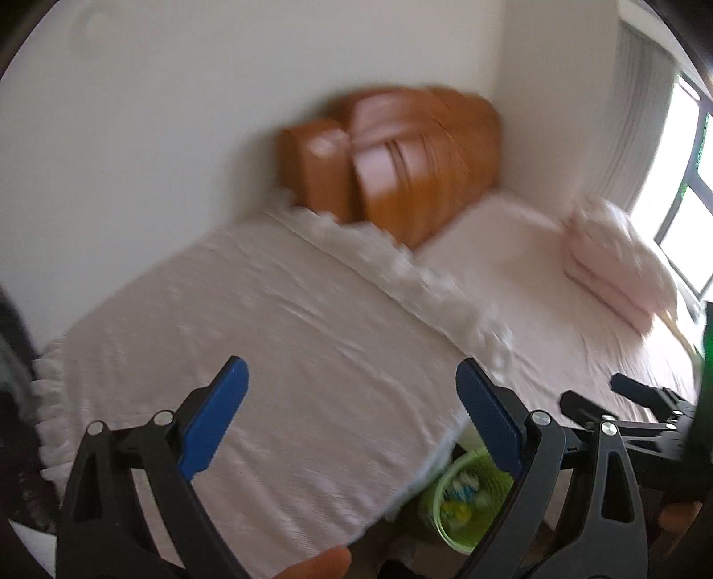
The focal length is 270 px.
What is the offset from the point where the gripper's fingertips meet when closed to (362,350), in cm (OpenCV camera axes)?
(1.5, 4.4, 22.3)

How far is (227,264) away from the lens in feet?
1.549

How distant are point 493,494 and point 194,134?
1.139 meters

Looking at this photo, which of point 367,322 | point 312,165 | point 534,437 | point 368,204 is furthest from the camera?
point 368,204

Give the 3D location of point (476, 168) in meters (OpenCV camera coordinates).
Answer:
(0.582, -0.570, 1.094)

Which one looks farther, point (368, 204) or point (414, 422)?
point (368, 204)

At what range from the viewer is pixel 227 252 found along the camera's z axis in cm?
49.5

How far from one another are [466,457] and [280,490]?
45.7 centimetres

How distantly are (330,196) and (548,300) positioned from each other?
89.9cm

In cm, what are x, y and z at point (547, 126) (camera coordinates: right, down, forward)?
(116.5, -97.7, 109.7)

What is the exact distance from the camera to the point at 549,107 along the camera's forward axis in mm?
1018

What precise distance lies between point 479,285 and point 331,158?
2.188 feet

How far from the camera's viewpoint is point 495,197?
55.42 inches

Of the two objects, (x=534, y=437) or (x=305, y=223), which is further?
(x=305, y=223)

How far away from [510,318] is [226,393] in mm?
926

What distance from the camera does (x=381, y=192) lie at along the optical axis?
687mm

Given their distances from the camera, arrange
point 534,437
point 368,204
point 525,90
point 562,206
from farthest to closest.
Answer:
point 562,206 → point 525,90 → point 368,204 → point 534,437

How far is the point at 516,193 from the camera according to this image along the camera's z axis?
148.6 cm

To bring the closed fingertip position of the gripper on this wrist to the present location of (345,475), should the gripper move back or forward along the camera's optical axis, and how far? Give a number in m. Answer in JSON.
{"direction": "forward", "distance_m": 0.114}

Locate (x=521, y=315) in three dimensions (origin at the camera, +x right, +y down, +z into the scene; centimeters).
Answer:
(59.3, 8.6, 82.1)

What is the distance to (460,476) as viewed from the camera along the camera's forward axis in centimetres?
59.3

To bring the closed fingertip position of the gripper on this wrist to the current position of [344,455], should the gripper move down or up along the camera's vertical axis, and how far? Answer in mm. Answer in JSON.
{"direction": "down", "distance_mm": 145}

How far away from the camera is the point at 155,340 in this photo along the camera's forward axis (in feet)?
1.135

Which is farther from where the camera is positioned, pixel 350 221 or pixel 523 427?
pixel 350 221

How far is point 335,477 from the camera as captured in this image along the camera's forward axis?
242 mm

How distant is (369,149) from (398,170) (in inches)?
4.78

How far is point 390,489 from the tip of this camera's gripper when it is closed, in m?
0.208
